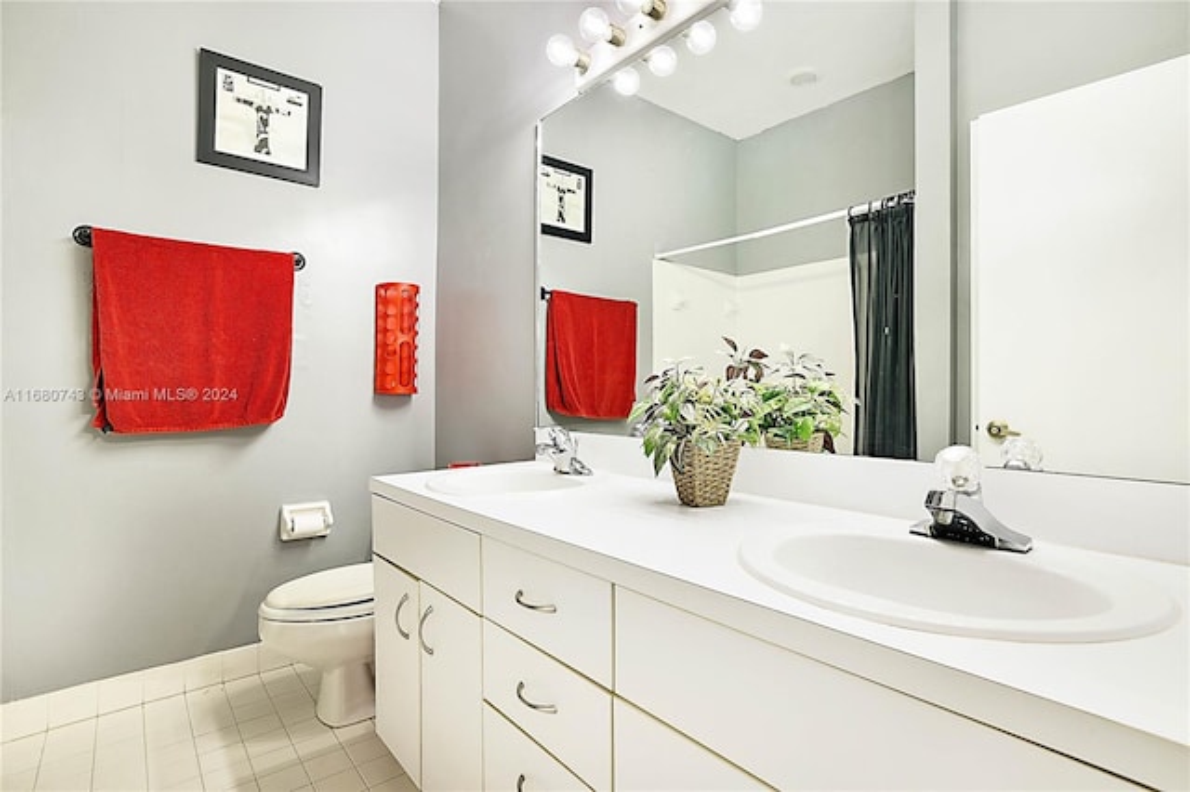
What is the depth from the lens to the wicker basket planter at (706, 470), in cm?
124.1
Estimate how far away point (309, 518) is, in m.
2.201
